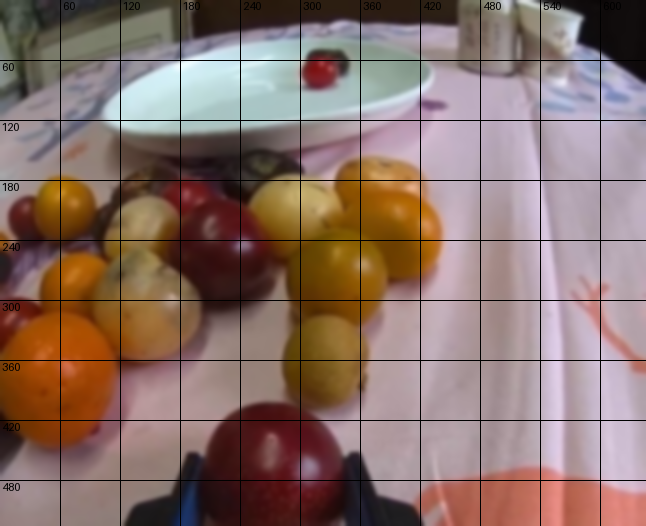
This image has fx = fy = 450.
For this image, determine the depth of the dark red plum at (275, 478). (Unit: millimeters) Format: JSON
{"answer_mm": 91}

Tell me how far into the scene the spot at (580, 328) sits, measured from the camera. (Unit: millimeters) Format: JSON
{"answer_mm": 155}

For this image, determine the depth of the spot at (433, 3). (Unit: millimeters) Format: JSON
{"answer_mm": 1011}

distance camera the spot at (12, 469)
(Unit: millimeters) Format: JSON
{"answer_mm": 121}

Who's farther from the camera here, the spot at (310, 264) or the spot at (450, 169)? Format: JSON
{"answer": "spot at (450, 169)"}

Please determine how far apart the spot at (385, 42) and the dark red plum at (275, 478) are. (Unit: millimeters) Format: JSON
{"answer_mm": 545}

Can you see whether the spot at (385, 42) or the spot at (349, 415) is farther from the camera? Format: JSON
{"answer": "spot at (385, 42)"}

